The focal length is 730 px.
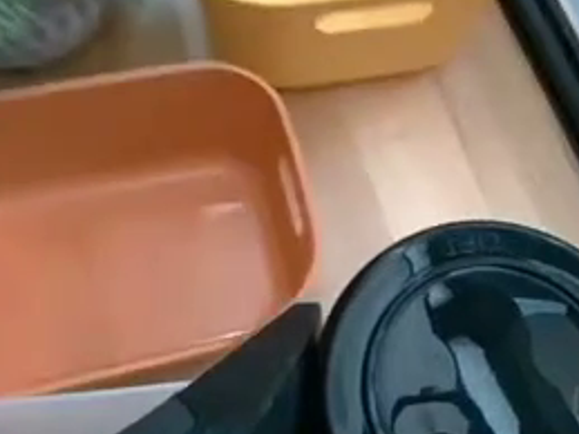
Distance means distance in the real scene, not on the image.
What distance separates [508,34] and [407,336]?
309 mm

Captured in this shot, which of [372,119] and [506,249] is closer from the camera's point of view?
[506,249]

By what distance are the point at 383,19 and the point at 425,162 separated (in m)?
0.071

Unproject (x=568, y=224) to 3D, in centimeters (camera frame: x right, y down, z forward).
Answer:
(12.9, 0.4, 31.9)

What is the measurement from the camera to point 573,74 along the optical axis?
0.330 m

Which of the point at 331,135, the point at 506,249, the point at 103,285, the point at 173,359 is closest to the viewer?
the point at 506,249

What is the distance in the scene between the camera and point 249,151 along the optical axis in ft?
1.021

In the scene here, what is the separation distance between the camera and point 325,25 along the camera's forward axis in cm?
29.1

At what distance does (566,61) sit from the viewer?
0.335 m

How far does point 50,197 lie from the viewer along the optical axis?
1.052 feet

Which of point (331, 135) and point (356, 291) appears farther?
point (331, 135)

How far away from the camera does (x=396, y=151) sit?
1.095ft

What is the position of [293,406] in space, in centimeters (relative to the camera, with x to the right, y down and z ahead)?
(0.1, 2.2, 8.4)

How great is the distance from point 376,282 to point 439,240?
0.010 metres

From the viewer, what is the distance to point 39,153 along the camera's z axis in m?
0.304

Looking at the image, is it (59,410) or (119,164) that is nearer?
(59,410)

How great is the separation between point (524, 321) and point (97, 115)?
0.235 meters

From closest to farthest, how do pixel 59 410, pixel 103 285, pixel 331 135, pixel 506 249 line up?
pixel 506 249 < pixel 59 410 < pixel 103 285 < pixel 331 135

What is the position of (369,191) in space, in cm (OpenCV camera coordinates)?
(3.7, -1.2, 32.6)

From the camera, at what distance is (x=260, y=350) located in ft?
0.291

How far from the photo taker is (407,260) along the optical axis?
0.093m

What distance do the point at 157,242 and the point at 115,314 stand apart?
0.034 m
